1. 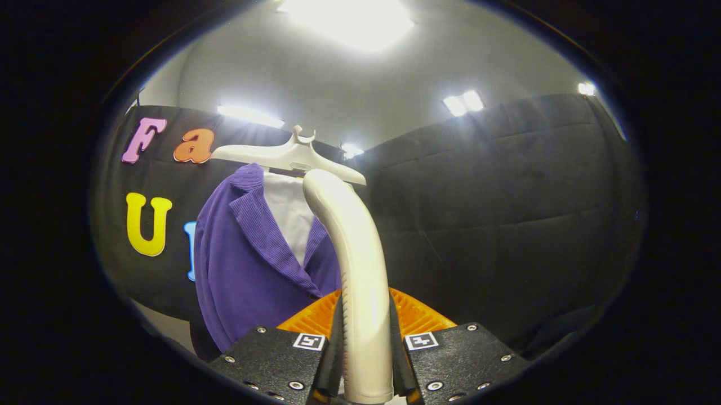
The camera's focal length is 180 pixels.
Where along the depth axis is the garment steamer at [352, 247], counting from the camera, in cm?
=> 11.3 centimeters or so.
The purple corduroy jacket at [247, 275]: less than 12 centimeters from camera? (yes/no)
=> no
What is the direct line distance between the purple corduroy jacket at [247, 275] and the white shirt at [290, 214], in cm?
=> Just about 15.1 centimeters.
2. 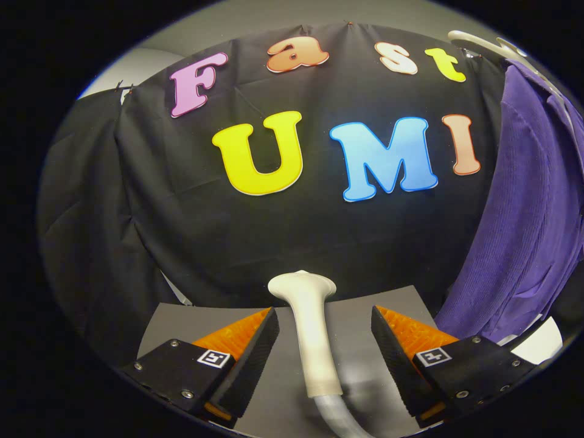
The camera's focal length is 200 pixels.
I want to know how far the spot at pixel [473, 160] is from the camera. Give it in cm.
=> Looks like 56.6 centimeters.
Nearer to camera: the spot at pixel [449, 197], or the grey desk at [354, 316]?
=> The grey desk at [354, 316] sits closer.
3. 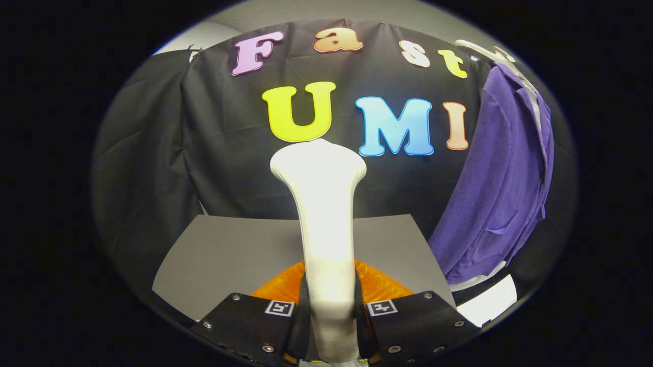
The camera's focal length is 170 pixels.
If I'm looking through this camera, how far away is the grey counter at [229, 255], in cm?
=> Roughly 23.8 centimeters.
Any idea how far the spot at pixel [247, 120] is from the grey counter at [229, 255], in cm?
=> Somewhere around 60.2 centimeters.
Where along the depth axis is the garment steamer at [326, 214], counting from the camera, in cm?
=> It's roughly 11.7 centimeters from the lens.
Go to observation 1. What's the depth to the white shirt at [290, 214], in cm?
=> Estimated at 31.9 centimeters.
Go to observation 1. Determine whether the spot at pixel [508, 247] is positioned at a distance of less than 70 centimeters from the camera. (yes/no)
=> yes
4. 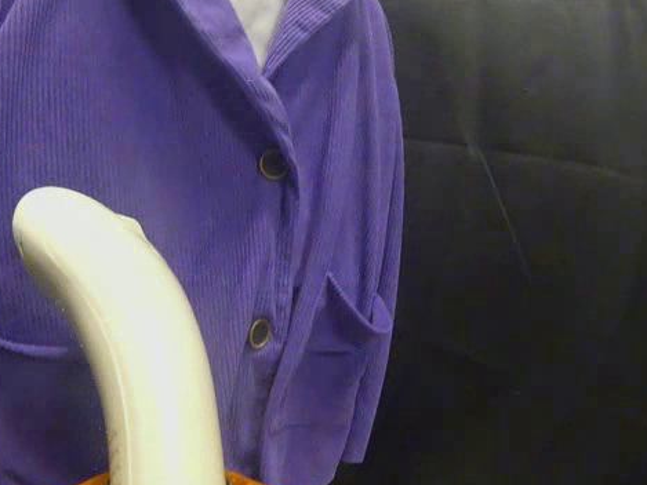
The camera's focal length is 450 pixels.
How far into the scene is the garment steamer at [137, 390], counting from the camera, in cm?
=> Around 9.8 centimeters.
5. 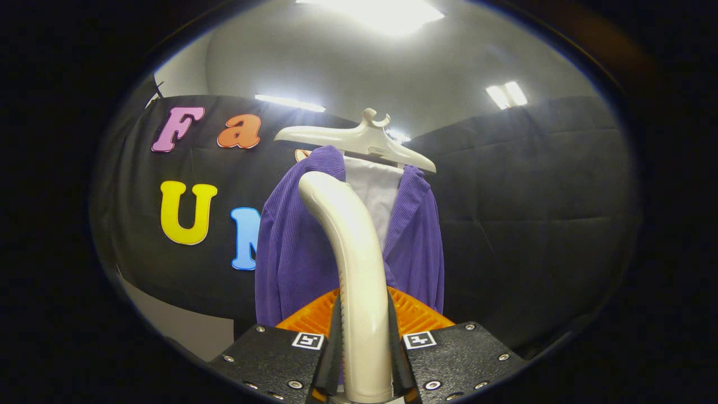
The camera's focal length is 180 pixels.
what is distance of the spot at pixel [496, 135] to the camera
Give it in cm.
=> It's about 61.0 centimeters away.
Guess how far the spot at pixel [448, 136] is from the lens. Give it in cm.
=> Close to 84.4 centimeters.
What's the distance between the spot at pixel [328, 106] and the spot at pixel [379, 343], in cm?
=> Roughly 299.7 centimeters in a straight line.
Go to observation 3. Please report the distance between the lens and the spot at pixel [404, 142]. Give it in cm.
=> I'd estimate 69.4 centimeters.
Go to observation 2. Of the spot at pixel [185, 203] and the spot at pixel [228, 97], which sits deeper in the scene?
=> The spot at pixel [185, 203].
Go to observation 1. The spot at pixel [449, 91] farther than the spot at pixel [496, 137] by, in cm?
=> My estimate is 123.0 centimeters.
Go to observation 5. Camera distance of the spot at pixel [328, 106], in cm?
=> Estimated at 235.0 centimeters.
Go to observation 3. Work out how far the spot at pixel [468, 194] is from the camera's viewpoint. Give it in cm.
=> Close to 22.2 centimeters.
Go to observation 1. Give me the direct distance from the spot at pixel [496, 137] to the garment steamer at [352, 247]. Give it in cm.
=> Estimated: 79.1 centimeters.
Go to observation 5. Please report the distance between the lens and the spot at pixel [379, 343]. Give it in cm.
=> About 7.6 centimeters.
